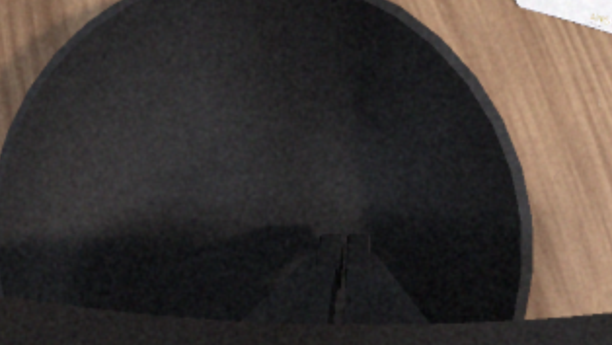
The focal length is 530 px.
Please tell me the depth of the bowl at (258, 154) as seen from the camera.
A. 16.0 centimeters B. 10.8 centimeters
A
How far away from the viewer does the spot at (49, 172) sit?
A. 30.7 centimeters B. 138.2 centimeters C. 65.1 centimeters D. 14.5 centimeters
D
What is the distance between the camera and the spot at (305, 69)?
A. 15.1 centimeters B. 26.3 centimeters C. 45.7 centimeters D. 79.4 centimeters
A
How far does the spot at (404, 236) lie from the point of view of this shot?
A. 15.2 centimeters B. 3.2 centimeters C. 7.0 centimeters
A
